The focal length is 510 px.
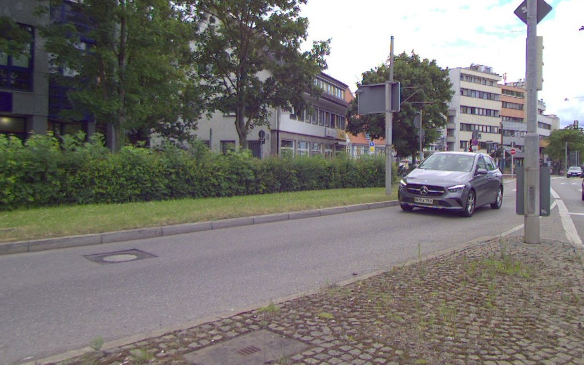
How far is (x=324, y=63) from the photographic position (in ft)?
95.8

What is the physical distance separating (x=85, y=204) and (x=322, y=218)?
504cm

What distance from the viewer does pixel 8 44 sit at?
17113 millimetres

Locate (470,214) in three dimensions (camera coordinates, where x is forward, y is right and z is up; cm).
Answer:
(1188, 423, -72)

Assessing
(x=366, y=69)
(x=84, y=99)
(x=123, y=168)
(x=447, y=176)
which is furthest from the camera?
(x=366, y=69)

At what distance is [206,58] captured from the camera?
2980 cm

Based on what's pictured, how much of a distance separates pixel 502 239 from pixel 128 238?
5.71 meters

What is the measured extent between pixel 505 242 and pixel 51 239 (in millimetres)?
6552

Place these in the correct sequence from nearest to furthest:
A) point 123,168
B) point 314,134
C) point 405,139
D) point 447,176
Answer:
point 447,176, point 123,168, point 314,134, point 405,139

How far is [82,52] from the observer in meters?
20.0

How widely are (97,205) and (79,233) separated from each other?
9.97 feet

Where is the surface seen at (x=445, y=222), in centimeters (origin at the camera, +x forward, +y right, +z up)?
(1039, 317, -79)

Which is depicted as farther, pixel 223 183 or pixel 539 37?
pixel 223 183

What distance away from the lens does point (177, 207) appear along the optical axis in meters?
9.70

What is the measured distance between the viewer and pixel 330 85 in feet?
158

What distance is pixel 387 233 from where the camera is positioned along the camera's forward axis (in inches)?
345

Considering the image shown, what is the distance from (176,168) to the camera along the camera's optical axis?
1506cm

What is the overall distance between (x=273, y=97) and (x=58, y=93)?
439 inches

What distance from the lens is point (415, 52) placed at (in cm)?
4680

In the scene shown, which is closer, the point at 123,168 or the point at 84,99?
the point at 123,168

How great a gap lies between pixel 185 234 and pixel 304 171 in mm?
12017

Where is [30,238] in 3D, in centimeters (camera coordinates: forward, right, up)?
(729, -365, -74)

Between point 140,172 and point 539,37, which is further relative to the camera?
point 140,172
